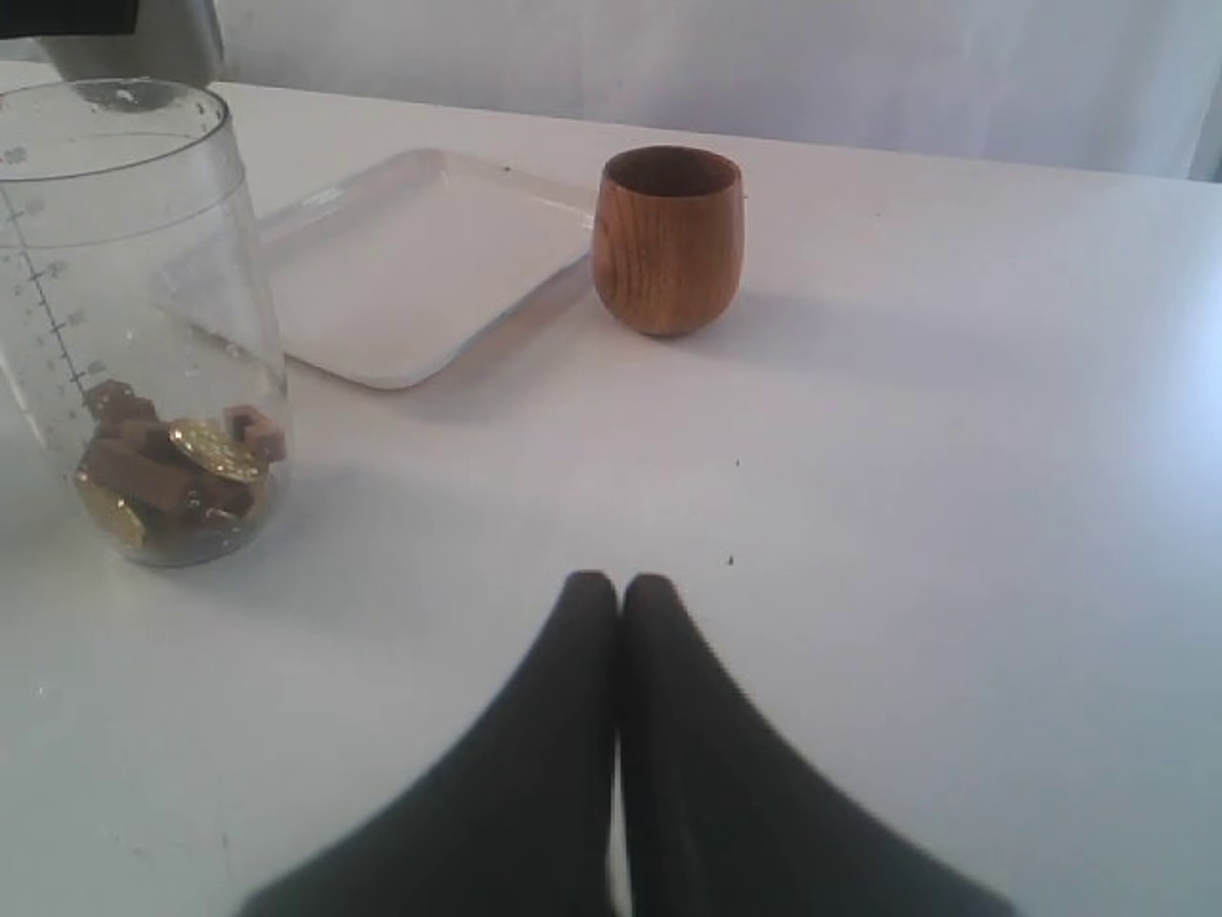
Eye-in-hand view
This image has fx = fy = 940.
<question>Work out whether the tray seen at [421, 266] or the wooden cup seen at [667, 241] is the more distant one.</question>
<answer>the tray</answer>
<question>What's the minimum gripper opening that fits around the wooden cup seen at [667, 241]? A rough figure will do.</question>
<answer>about 73 mm</answer>
